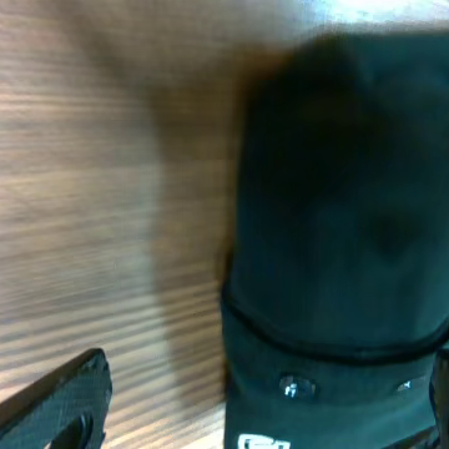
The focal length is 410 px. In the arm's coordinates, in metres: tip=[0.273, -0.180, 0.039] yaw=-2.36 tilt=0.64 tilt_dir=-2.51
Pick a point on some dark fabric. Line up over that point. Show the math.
Dark fabric: pixel (352, 205)
Where the gripper would land: (172, 258)
Offset right in the image ≈ 0.043 m
Offset up in the image ≈ 0.022 m
Image right, in the arm's axes = (cos(yaw), sin(yaw)) = (cos(-2.36), sin(-2.36)) = (-0.710, -0.704)
Image up, in the arm's axes = (-sin(yaw), cos(yaw)) = (0.704, -0.710)
Move = offset right · image right + offset up · image up = 0.043 · (-0.710, -0.704) + 0.022 · (0.704, -0.710) = (-0.015, -0.046) m
New position = tip + move = (0.273, -0.180) + (-0.015, -0.046) = (0.258, -0.226) m
Distance to move = √((-0.015)² + (-0.046)²) = 0.048 m
Lined up before moving (within 0.02 m)? 0.048 ≥ 0.02, so no
